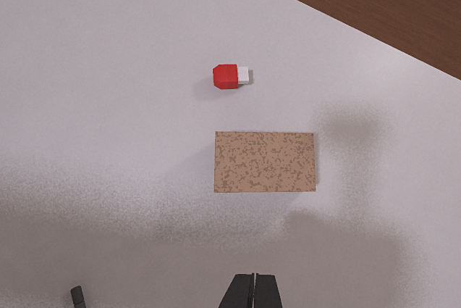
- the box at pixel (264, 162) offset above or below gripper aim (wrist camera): Up by 3.1 cm
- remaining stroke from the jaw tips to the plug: 13.8 cm
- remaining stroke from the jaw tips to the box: 9.6 cm
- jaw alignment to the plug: Left by 3.4 cm and up by 9.9 cm
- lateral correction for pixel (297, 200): Right by 2.9 cm
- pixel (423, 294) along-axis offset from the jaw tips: 11.7 cm
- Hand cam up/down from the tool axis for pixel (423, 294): Down
